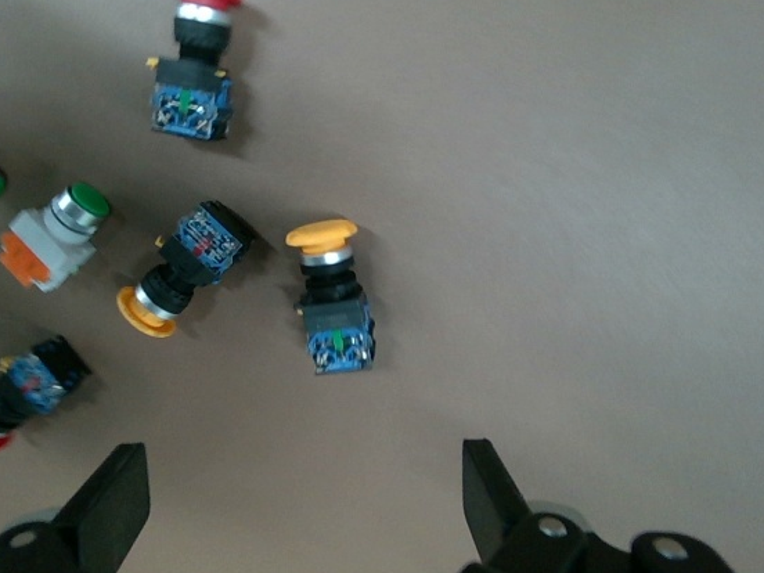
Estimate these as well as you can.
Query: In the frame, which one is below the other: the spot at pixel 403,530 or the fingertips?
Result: In the frame, the spot at pixel 403,530 is below the fingertips.
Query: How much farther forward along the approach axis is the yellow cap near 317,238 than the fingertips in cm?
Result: Around 12.0 centimeters to go.
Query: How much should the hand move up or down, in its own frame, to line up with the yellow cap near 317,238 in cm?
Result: Move 5.5 centimeters up.
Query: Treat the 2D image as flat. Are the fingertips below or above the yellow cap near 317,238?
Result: In the 2D image, the fingertips are below the yellow cap near 317,238.
